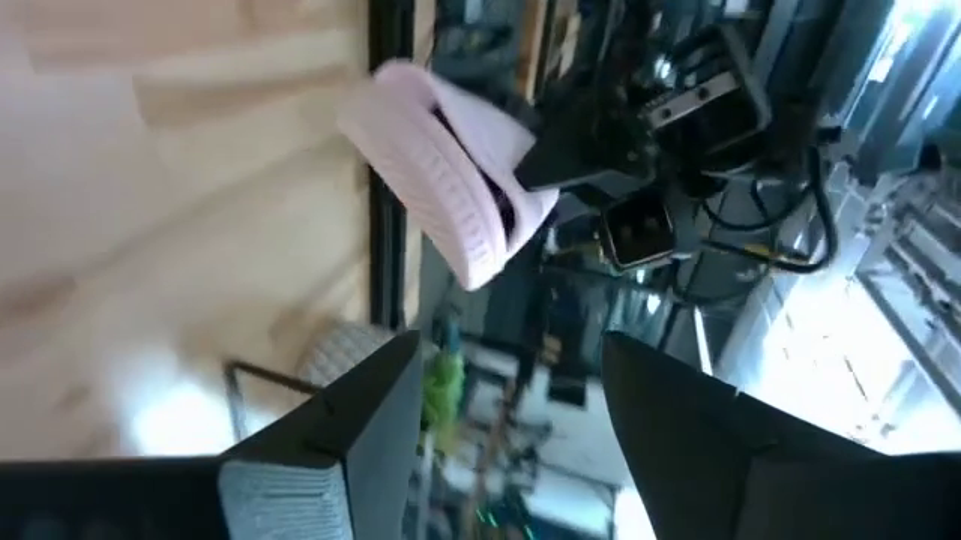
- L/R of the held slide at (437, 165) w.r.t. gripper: left
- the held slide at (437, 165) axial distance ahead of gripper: 0.122 meters
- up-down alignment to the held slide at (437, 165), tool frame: up: 0.022 meters
